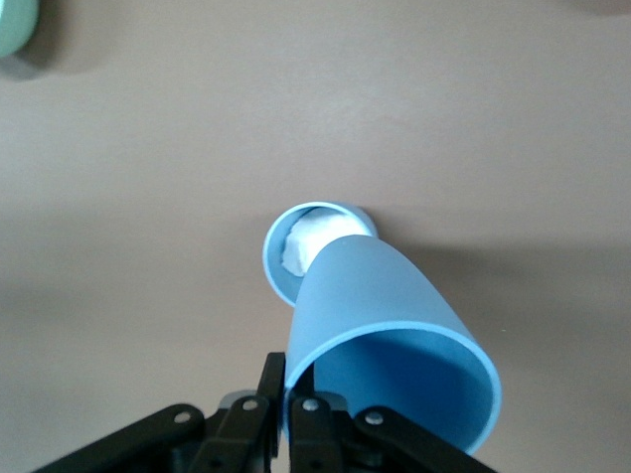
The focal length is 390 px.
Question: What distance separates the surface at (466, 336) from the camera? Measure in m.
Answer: 0.122 metres

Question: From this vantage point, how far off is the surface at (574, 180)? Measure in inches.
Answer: 12.0 inches

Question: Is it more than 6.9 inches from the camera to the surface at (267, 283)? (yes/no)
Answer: yes

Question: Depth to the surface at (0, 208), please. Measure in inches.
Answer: 17.9 inches

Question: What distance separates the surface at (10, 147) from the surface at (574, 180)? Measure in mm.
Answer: 573 millimetres

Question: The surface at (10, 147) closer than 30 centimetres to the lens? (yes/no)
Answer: no

